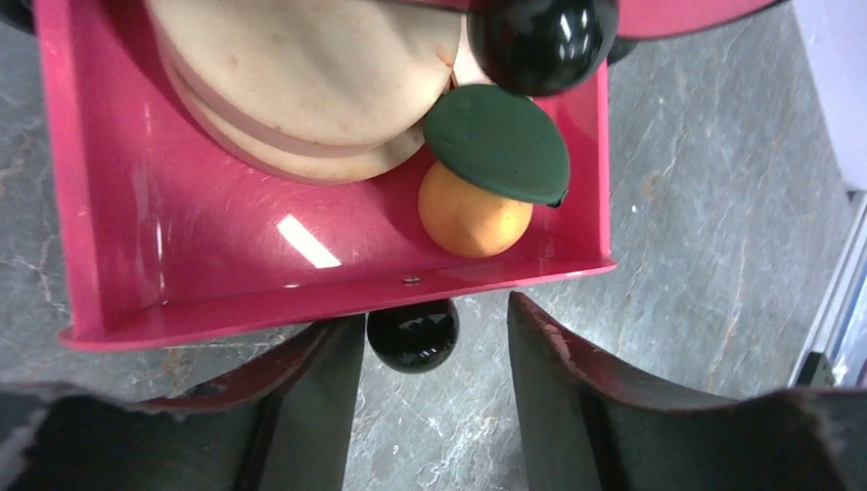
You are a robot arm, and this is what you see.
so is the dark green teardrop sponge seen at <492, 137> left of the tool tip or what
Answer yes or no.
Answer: No
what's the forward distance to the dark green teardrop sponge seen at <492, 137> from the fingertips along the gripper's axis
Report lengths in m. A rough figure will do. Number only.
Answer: 0.03
